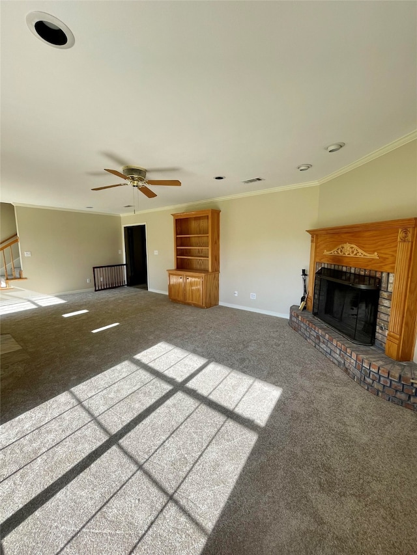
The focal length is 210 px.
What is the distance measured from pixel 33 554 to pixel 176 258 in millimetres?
4953

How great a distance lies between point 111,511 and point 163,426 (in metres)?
0.58

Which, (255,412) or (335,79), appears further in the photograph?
(255,412)

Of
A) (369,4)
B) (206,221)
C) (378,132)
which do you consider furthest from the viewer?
(206,221)

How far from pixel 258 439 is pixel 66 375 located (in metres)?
2.15

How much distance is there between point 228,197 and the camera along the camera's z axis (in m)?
4.68

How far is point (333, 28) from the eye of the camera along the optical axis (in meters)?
1.11

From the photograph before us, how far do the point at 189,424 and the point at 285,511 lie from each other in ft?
2.67

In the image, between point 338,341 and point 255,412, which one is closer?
point 255,412

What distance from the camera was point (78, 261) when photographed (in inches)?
258

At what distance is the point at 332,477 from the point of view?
133 cm

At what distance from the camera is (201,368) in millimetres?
2502

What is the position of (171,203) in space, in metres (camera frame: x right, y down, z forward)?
(-0.96, -1.91, 5.43)

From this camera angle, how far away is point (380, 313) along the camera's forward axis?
93.6 inches

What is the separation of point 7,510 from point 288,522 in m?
1.54

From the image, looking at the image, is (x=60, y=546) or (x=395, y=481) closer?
(x=60, y=546)

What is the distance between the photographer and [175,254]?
5.53m

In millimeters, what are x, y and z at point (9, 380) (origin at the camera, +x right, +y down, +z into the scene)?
(-2163, 1119, 2291)

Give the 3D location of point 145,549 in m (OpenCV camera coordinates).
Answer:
(-0.30, 1.31, 1.01)

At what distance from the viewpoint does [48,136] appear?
2.11 meters

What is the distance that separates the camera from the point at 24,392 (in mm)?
2121

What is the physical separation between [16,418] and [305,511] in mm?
2258

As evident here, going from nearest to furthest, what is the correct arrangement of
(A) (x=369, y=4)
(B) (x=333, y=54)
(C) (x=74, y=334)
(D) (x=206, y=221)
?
(A) (x=369, y=4), (B) (x=333, y=54), (C) (x=74, y=334), (D) (x=206, y=221)
